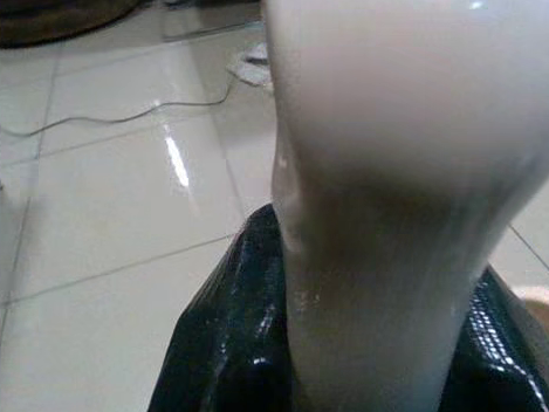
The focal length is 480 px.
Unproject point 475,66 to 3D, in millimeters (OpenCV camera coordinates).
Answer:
(21, -15, 48)

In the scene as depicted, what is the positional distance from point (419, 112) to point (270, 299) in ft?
0.093

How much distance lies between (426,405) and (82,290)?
985 mm

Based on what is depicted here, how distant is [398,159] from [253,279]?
0.024 m

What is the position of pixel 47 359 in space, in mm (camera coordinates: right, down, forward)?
(-396, 269, 875)

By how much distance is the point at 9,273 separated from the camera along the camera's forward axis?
100.9 centimetres

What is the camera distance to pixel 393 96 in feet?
0.158

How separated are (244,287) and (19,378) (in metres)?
0.954

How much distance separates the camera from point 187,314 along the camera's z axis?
0.068m

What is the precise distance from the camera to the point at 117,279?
3.143 feet

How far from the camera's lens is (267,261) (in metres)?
0.063

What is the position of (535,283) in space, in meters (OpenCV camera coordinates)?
(0.462, 0.138, 0.819)

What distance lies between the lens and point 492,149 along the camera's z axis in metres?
0.051

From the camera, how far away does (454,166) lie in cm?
5.1

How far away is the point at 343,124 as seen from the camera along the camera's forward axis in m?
0.051

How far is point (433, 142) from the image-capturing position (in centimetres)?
4.9
